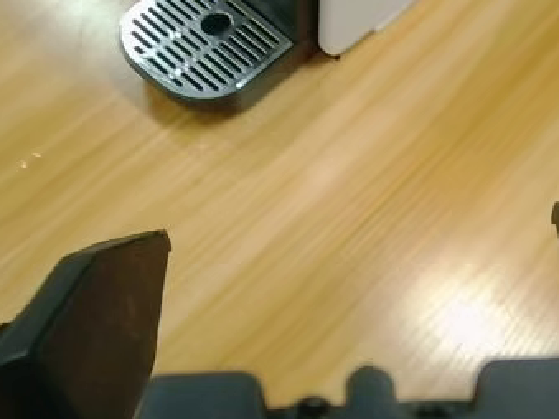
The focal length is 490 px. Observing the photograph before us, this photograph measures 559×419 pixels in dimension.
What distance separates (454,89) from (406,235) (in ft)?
0.366

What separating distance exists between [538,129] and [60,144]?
29.2cm

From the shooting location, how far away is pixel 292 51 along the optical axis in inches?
12.15

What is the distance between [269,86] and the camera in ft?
1.038

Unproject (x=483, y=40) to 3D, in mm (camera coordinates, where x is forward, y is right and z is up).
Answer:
(339, 142, 118)

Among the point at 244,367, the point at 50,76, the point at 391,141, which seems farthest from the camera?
the point at 50,76

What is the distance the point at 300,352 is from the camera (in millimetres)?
251

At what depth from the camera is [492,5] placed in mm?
352

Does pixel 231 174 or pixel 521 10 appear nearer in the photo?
pixel 231 174

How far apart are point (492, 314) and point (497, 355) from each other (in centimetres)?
2.4

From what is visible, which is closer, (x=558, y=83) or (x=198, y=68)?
(x=198, y=68)

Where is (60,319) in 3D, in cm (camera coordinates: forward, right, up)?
(8.3, -3.5, -1.8)

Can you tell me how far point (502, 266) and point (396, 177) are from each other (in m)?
0.082

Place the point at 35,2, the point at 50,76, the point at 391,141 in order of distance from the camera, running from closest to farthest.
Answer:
1. the point at 391,141
2. the point at 50,76
3. the point at 35,2

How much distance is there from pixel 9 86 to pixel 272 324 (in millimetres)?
213

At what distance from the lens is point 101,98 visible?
32.1 cm

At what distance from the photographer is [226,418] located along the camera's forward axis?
5.3 cm

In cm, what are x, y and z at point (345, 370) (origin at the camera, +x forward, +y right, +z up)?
(24.6, 3.4, -8.4)

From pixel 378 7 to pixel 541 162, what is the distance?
0.143 metres

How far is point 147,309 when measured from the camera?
0.111 meters

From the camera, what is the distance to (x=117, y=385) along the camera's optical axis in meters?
0.095

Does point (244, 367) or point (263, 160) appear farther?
point (263, 160)

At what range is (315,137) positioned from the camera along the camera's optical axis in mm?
308
